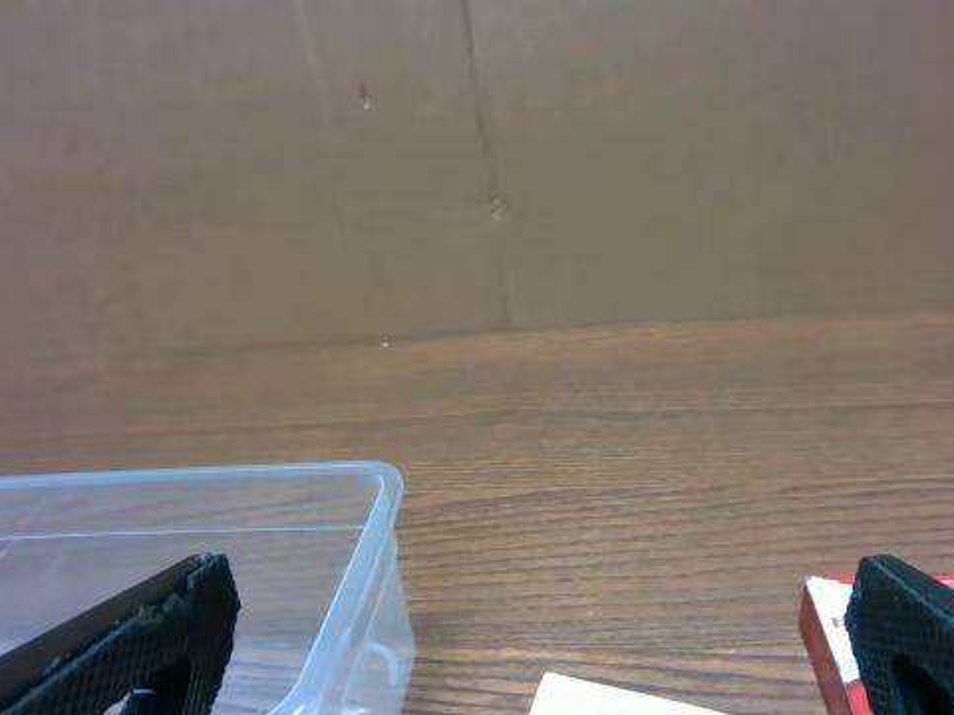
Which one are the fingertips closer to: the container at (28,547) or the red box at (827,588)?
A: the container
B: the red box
B
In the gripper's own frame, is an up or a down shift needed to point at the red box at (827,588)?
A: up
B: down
B
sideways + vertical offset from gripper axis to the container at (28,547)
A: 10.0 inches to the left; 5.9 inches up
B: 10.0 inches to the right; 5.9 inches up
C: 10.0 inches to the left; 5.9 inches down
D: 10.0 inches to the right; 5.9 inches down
C
